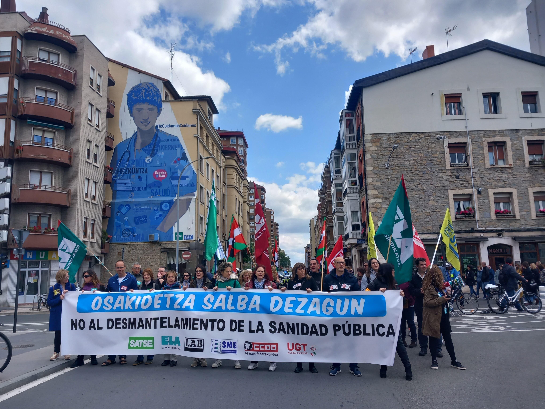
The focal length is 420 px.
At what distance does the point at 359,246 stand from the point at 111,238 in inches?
827

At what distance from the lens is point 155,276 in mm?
31578

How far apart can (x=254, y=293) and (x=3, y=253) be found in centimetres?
2487

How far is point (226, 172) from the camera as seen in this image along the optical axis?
53.3m

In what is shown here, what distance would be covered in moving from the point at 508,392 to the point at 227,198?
48380mm

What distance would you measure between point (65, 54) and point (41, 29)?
211 cm

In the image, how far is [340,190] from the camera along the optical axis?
48.6 meters

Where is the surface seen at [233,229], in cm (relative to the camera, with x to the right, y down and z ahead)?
(-136, 90, 1484)

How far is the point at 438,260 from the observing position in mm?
29172

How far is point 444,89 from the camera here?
30.9m

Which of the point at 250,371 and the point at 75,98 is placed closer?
the point at 250,371

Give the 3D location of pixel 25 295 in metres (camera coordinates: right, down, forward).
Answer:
(-15.94, 5.88, 27.20)

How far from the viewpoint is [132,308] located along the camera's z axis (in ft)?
25.9

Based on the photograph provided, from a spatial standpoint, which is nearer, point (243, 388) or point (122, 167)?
point (243, 388)

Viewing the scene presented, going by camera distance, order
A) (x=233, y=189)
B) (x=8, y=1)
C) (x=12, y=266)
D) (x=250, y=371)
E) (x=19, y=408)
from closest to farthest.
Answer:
1. (x=19, y=408)
2. (x=250, y=371)
3. (x=12, y=266)
4. (x=8, y=1)
5. (x=233, y=189)

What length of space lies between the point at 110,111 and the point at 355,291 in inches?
1344

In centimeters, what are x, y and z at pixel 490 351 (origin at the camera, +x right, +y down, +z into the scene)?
(426, 287, 826)

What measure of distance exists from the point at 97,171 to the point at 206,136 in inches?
452

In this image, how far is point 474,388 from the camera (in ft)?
19.3

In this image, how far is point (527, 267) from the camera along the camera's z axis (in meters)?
15.7

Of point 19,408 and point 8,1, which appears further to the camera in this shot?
point 8,1

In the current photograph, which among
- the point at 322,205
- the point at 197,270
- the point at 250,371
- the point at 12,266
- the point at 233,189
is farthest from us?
the point at 322,205

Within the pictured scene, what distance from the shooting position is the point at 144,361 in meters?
7.88
